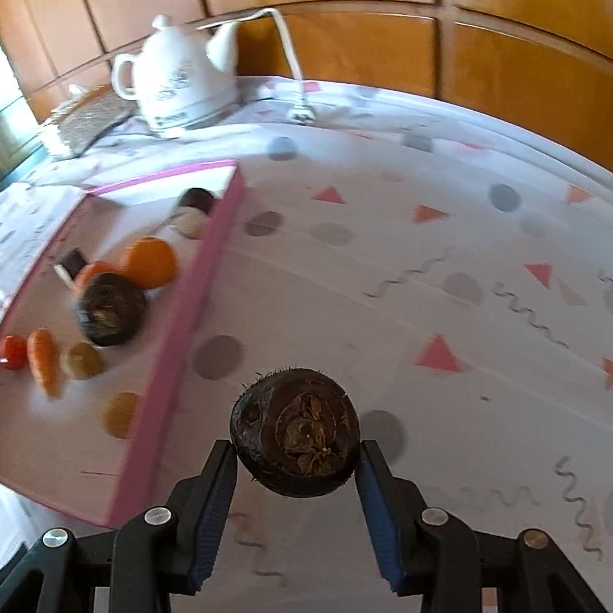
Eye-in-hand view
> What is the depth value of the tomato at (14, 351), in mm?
213 mm
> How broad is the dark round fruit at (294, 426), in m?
0.040 m
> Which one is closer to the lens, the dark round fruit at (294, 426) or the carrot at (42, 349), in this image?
the dark round fruit
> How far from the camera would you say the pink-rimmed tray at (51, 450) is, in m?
0.185 m
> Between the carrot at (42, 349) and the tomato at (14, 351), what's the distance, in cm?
3.6 cm
